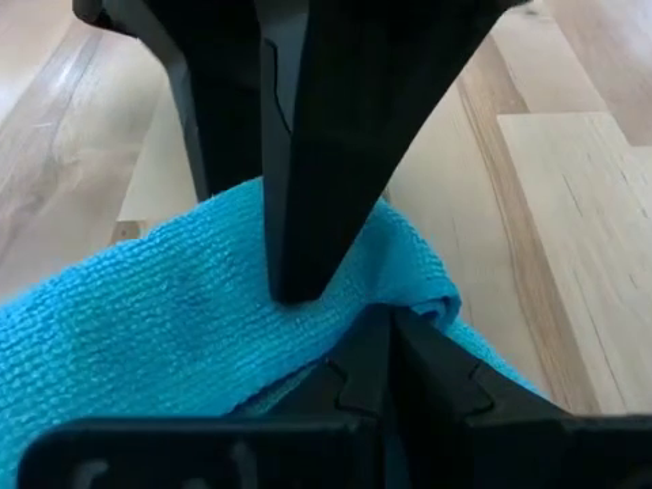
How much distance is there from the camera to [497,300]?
107 mm

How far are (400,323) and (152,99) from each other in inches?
4.77

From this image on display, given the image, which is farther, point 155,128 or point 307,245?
point 155,128

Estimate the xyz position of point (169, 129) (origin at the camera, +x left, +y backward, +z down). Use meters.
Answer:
(0.052, -0.149, -0.038)

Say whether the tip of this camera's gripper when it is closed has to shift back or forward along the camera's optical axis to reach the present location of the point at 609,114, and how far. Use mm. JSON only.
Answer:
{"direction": "forward", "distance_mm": 33}

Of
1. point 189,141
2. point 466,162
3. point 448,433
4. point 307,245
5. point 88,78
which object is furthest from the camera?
point 88,78

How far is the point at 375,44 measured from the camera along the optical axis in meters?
0.08

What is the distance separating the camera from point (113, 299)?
8.0cm

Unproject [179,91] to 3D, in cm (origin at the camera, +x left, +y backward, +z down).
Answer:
(3.5, -10.6, -3.6)

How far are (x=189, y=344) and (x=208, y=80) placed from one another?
62 millimetres

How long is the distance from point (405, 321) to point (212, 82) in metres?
0.07

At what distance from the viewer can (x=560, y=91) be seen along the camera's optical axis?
149mm

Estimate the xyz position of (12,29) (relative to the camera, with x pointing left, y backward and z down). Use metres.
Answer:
(0.129, -0.187, -0.089)

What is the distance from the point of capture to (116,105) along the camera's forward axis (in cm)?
15.7

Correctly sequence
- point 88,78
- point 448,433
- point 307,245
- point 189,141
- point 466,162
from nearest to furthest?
point 448,433 < point 307,245 < point 189,141 < point 466,162 < point 88,78

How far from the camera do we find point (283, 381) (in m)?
0.09

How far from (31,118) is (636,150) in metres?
0.20

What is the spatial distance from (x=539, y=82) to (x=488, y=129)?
0.03 meters

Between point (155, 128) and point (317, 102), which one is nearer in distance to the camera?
point (317, 102)

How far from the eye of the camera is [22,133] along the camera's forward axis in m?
0.15

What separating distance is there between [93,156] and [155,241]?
0.243 feet

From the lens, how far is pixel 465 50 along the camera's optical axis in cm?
7.8

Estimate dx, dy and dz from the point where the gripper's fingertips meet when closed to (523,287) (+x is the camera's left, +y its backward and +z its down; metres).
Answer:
(-0.035, 0.000, -0.009)

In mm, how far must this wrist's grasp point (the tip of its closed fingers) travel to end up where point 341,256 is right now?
28

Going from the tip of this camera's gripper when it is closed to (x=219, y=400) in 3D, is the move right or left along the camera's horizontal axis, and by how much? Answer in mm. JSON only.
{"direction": "left", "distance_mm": 35}

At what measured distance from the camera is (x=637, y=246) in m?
0.11
